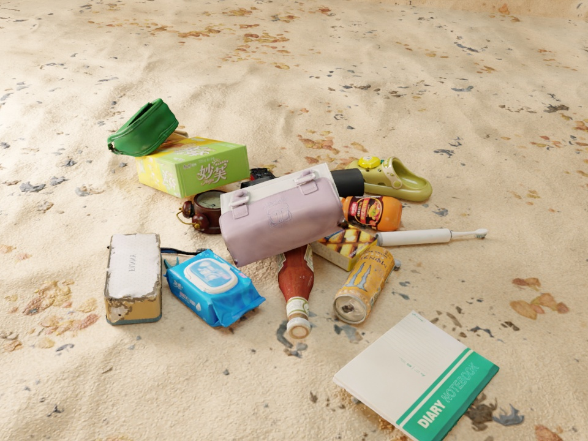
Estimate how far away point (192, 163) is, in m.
1.096
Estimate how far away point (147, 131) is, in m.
1.111
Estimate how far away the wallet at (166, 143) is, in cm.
121.8
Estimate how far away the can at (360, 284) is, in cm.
90.5
